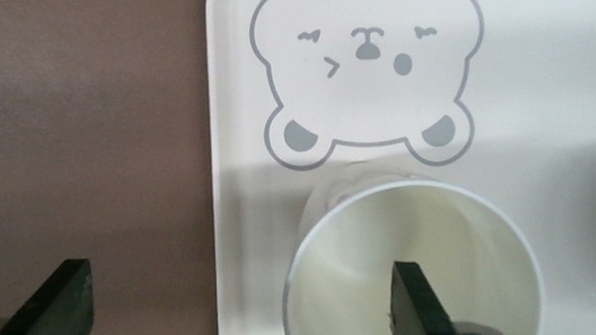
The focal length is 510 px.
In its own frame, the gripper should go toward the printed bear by 5.2 centimetres to the right and 7.7 centimetres up.
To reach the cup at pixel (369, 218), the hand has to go right.
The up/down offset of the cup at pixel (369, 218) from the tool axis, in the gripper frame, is 0.2 centimetres up.
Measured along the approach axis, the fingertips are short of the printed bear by 7.1 centimetres.
